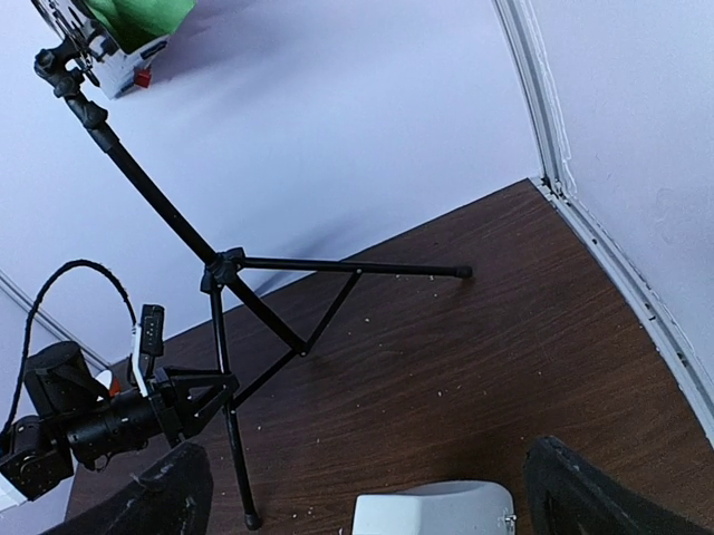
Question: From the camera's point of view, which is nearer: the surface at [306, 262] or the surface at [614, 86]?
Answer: The surface at [614, 86]

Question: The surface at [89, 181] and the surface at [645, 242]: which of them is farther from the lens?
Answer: The surface at [89, 181]

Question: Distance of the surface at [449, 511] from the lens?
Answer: Approx. 17.9 cm

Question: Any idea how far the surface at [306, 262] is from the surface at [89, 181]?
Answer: Approx. 46.0 cm

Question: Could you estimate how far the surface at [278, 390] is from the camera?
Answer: Approx. 53.4 cm

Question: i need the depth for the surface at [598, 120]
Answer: Approx. 38.4 cm

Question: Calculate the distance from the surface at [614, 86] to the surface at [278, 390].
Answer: Approx. 59.0 cm

